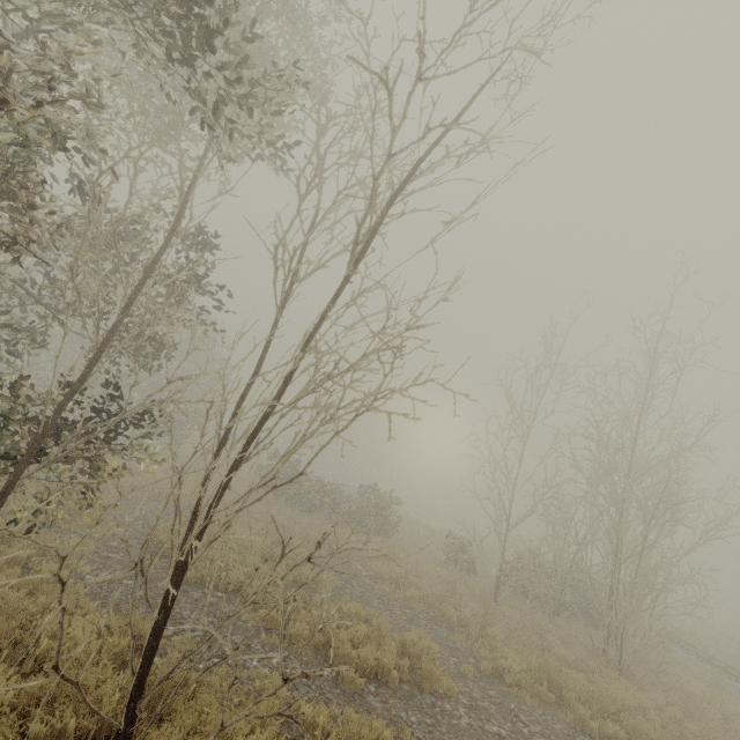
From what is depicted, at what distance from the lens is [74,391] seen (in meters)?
6.06

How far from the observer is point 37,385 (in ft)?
80.0

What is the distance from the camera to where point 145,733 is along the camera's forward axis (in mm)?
4422

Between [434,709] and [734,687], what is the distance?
60.2ft

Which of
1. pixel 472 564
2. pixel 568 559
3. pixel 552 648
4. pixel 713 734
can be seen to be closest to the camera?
pixel 713 734

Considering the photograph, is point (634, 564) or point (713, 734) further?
point (634, 564)

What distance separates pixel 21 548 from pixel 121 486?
916 centimetres

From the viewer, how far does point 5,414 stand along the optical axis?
578 centimetres

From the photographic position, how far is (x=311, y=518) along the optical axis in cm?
2356

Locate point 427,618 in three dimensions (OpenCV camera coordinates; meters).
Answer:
(2.07, 8.97, 13.38)

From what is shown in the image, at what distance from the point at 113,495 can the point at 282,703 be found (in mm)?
12351

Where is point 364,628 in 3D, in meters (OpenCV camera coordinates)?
(-0.13, 6.53, 9.34)

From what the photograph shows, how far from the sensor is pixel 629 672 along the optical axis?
13273 millimetres

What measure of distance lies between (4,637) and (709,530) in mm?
23915

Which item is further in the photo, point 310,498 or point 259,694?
point 310,498

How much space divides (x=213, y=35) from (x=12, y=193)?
3.52m

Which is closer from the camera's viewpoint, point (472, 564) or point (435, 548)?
point (472, 564)

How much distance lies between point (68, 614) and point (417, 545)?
2394 cm

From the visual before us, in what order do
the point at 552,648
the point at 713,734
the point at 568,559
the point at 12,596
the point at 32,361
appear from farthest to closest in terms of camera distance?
the point at 32,361, the point at 568,559, the point at 552,648, the point at 713,734, the point at 12,596

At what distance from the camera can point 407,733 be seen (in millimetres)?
5680

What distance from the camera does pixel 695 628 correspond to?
27.2m

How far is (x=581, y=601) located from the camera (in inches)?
786

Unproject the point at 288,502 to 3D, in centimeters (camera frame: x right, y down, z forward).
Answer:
(-575, 934, 2609)
